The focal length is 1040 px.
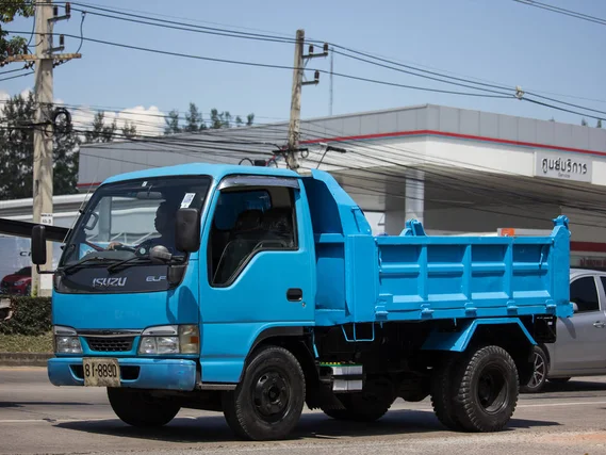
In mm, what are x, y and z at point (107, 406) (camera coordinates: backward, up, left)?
(-12493, -2157, 2362)

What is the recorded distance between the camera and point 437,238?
1000 cm

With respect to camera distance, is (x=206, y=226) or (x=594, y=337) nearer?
(x=206, y=226)

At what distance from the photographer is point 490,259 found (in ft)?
34.5

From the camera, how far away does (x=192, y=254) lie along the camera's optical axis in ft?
28.1

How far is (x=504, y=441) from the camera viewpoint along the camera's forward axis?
372 inches

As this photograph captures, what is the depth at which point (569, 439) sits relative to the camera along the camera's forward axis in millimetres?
9562

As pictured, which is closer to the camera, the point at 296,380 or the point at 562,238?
the point at 296,380

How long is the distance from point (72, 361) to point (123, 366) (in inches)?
23.8

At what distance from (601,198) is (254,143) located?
16931 millimetres

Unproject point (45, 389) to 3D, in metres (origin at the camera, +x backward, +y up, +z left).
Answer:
(-14.44, -2.26, 3.59)

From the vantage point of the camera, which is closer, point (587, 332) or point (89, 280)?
point (89, 280)

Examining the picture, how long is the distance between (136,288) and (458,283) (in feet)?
10.8

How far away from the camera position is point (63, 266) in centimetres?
927

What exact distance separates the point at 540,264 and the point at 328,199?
2657mm

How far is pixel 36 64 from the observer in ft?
87.2

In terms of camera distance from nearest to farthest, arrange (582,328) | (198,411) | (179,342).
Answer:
(179,342) → (198,411) → (582,328)

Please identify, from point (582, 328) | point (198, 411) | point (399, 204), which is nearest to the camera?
point (198, 411)

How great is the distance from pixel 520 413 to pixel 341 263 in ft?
13.7

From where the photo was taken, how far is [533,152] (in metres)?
39.1

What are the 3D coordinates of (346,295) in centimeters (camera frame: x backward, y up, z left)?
(-939, -62, -40)

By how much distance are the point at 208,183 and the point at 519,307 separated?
12.2 feet

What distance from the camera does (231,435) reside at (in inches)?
378
